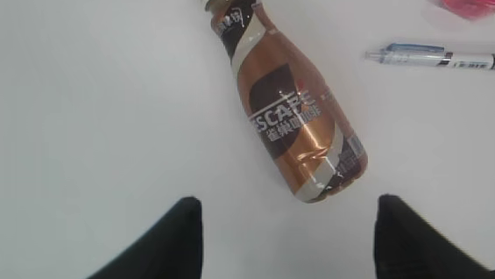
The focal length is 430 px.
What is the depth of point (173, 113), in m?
0.317
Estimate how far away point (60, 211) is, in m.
0.314
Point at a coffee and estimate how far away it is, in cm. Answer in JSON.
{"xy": [285, 119], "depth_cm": 26.6}
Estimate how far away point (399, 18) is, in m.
0.325
